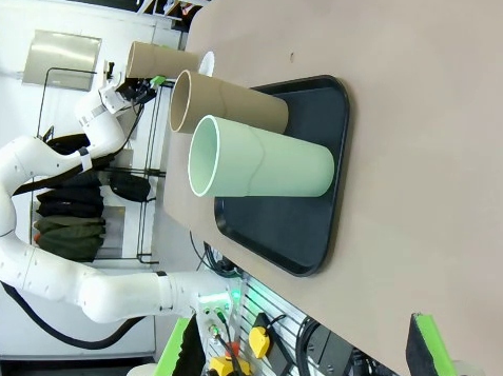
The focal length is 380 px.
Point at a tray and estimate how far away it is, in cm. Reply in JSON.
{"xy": [287, 230], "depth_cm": 54.5}
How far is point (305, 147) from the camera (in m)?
0.44
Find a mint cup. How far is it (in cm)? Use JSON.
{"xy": [237, 159], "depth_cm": 37.7}
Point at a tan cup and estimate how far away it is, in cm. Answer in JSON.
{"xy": [198, 96], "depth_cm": 45.8}
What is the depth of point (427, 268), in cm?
34.9
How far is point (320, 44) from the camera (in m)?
0.50
